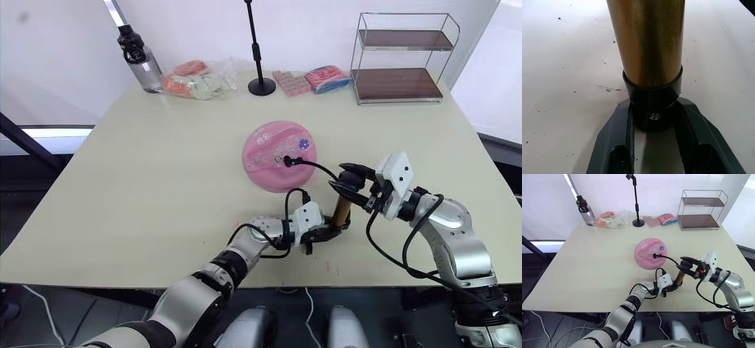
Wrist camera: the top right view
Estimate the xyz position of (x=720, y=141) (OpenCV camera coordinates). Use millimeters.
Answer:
(35, 23, 61)

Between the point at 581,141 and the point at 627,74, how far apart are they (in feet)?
0.191

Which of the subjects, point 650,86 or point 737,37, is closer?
point 650,86

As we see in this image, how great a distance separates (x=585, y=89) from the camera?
121 mm

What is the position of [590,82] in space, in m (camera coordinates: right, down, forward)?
(-0.041, -0.004, 0.125)

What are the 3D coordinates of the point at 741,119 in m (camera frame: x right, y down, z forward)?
(0.071, 0.022, 0.099)

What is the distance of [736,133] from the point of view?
0.093 m

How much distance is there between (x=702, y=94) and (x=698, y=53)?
5.6 centimetres

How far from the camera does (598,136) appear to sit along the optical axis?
64mm

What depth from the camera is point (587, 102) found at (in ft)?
0.369

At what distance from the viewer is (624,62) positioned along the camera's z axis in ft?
0.208

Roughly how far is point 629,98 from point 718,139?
0.049 metres

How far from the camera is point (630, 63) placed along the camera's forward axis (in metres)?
0.060

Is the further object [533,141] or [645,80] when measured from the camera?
[533,141]

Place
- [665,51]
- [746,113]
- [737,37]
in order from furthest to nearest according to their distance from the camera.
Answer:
[737,37] > [746,113] > [665,51]

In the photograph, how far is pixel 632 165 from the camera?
0.067 metres

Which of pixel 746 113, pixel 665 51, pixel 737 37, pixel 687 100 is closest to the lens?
pixel 665 51

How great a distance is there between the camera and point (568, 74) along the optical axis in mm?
134

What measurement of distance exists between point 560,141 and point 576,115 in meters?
0.020

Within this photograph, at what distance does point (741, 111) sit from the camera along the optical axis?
10.3cm

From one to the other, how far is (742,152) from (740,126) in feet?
0.057

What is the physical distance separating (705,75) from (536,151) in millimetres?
139

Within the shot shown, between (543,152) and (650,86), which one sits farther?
(543,152)
